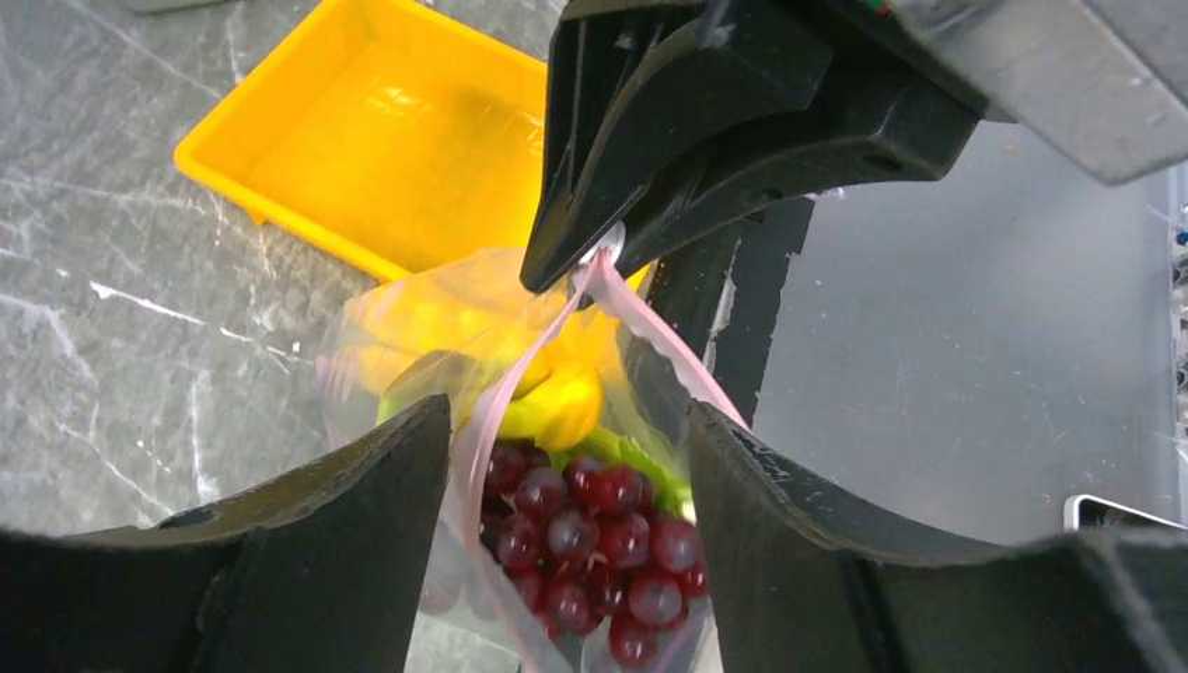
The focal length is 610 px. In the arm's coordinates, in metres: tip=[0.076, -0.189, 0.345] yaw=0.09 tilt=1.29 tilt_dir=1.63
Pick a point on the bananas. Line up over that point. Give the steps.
Bananas: at (554, 404)
Where the gripper would land: (546, 481)
Offset right in the image ~ 0.001 m
Offset up in the image ~ 0.033 m
Image right, in the arm's axes = (cos(yaw), sin(yaw)) = (cos(0.09), sin(0.09)) = (0.996, 0.090)
Image up, in the arm's axes = (-sin(yaw), cos(yaw)) = (-0.090, 0.996)
Move = offset right * image right + offset up * image up = 0.001 * (0.996, 0.090) + 0.033 * (-0.090, 0.996) = (-0.002, 0.033) m
Target = tip + move = (0.076, -0.189) + (-0.002, 0.033) = (0.074, -0.156) m
Length of the move = sqrt((-0.002)**2 + 0.033**2) = 0.033 m
Already lined up (within 0.02 m)? 0.033 >= 0.02, so no
